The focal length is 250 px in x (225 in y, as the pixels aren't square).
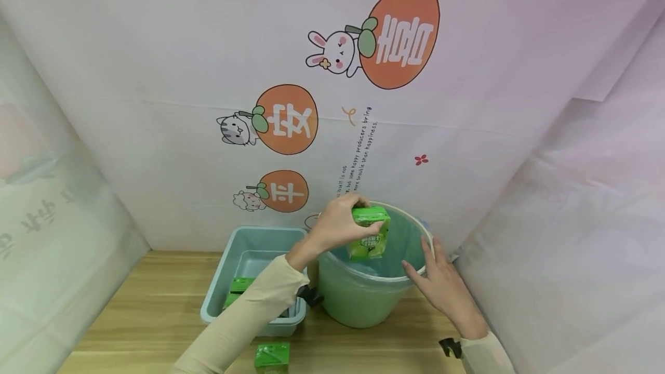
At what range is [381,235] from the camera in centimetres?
43.6

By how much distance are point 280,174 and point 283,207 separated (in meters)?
0.120

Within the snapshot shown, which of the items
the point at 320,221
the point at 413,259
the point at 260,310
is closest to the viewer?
the point at 260,310

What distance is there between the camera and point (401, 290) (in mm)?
467

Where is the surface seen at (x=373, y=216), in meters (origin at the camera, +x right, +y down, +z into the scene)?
(0.080, 0.056, 0.416)

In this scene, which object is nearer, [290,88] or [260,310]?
[260,310]

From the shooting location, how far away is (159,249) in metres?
0.791

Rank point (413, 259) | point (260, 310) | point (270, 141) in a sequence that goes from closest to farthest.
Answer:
point (260, 310) → point (270, 141) → point (413, 259)

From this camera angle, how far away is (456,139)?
1.831ft

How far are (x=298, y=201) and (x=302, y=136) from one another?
0.208 metres

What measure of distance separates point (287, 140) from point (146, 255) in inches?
25.21

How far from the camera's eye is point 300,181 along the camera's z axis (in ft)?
1.970

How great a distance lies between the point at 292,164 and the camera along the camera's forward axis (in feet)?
1.851

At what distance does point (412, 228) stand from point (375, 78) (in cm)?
39.5

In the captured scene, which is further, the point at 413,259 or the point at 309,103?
the point at 413,259

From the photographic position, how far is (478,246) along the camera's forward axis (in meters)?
0.764

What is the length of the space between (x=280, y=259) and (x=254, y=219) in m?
0.348

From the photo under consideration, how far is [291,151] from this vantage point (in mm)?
538

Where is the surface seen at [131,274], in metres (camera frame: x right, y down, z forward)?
(-0.547, 0.276, 0.696)

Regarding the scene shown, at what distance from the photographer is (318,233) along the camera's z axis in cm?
37.4

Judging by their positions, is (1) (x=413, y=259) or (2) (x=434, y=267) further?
(1) (x=413, y=259)

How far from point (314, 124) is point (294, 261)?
0.957 ft

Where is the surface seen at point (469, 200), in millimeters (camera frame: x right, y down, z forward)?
(390, 44, 671)
